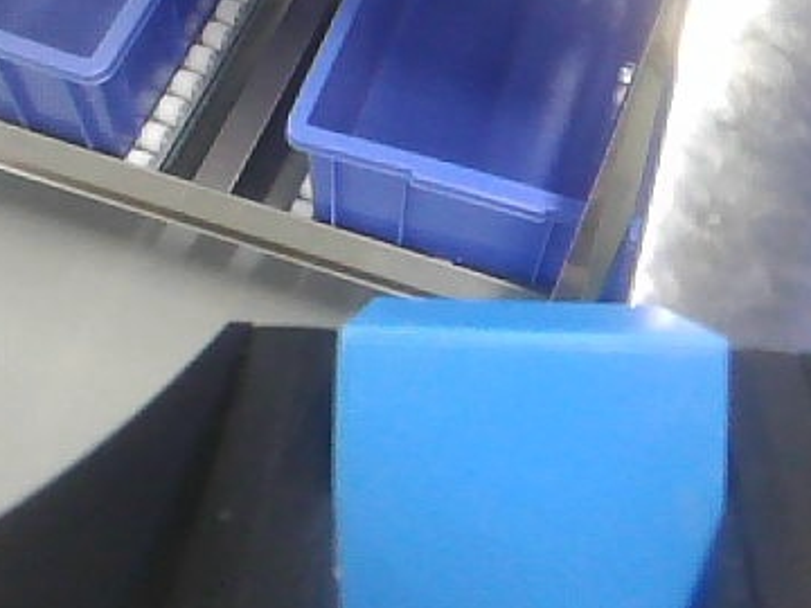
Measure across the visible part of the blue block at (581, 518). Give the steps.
Actual size ≈ 3.3 cm
Edges: (339, 514), (717, 521)
Size in the image = √((717 − 339)² + (521 − 514)²) = 378 px
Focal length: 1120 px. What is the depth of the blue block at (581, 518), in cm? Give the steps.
Distance from the camera = focal length × actual size / size in the image = 1120 × 3.3 / 378 = 9.8 cm
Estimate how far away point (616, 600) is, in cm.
9.8
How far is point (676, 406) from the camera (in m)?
0.097
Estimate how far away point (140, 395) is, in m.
1.099
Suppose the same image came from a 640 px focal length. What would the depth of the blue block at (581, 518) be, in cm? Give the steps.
Distance from the camera = focal length × actual size / size in the image = 640 × 3.3 / 378 = 5.6 cm
